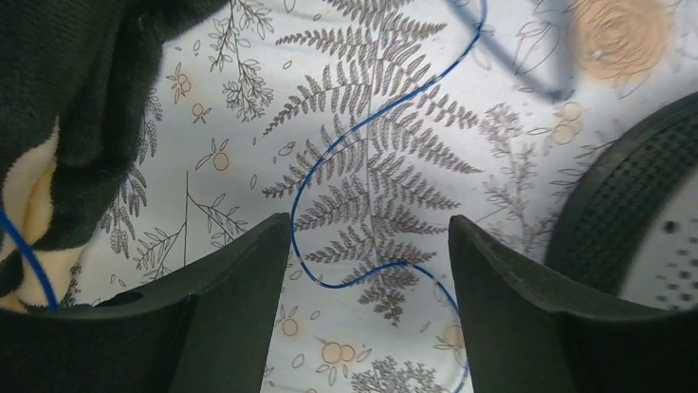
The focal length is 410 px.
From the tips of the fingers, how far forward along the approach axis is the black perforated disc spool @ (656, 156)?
1.1 cm.
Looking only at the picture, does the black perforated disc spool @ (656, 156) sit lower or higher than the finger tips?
Higher.
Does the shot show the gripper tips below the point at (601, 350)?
No.
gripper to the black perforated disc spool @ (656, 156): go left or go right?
Right.
